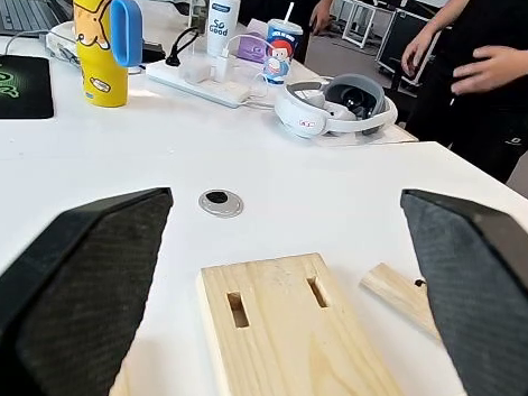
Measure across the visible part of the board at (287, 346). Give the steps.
Physical size ≈ 12.8 cm
Endpoints: (212, 357), (365, 335)
Apparent size = √((365 − 212)² + (357 − 335)²) = 155 px
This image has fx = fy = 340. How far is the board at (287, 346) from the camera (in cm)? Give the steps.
Distance = focal length × physical size ÷ apparent size = 340 × 12.8 ÷ 155 = 28.1 cm
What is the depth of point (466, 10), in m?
1.039
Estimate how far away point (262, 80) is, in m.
0.817
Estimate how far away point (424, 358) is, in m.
0.308
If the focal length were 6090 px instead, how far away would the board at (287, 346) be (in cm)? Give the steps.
Distance = focal length × physical size ÷ apparent size = 6090 × 12.8 ÷ 155 = 502.9 cm
